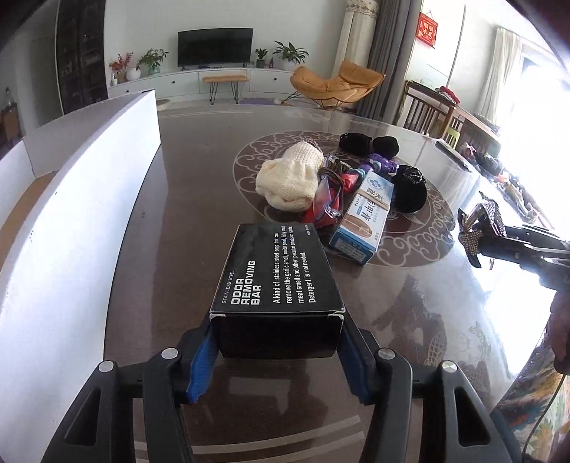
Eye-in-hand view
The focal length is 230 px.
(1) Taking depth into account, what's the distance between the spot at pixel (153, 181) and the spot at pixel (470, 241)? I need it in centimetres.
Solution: approximately 36.6 cm
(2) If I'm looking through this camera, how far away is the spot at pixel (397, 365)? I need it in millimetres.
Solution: approximately 65 mm
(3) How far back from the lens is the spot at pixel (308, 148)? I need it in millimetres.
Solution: approximately 260 mm
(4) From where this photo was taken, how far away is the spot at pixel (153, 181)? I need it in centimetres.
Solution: approximately 25.3 cm
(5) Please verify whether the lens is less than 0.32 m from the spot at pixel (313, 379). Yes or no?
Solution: yes
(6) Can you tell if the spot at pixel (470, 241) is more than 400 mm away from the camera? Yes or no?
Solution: no
